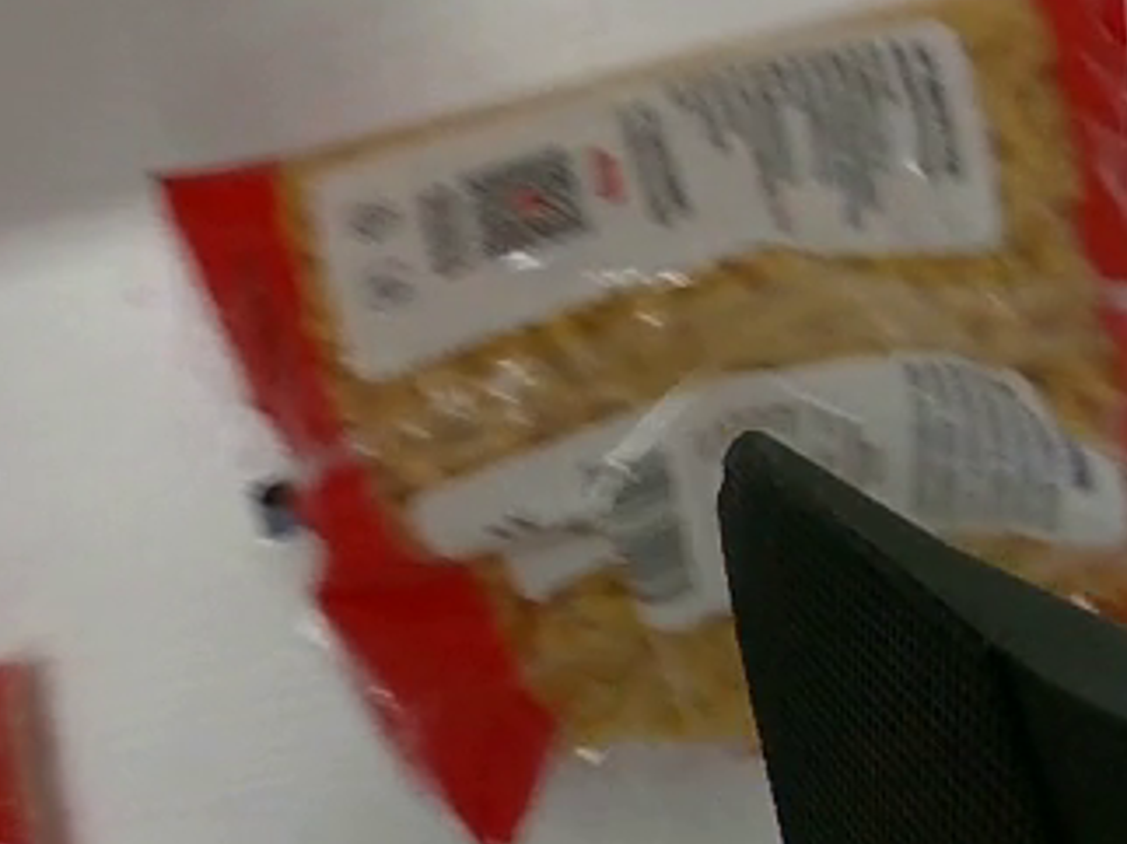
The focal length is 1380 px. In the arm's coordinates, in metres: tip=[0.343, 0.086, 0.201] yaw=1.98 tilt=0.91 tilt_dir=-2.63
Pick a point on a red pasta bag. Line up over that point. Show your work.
Red pasta bag: at (775, 376)
Spot straight below the gripper: (439, 404)
Gap right in the picture ≈ 0.063 m
Gap up in the picture ≈ 0.007 m
Picture right, in the arm's axes = (cos(yaw), sin(yaw)) = (cos(1.98), sin(1.98)) = (-0.398, 0.917)
Picture up, in the arm's axes = (-sin(yaw), cos(yaw)) = (-0.917, -0.398)
Move = gap right × picture right + gap up × picture up = 0.063 × (-0.398, 0.917) + 0.007 × (-0.917, -0.398) = (-0.031, 0.055) m
New position = tip + move = (0.343, 0.086) + (-0.031, 0.055) = (0.312, 0.141) m
Distance to move = √((-0.031)² + 0.055²) = 0.063 m
Lined up already (within 0.02 m)? 0.063 ≥ 0.02, so no
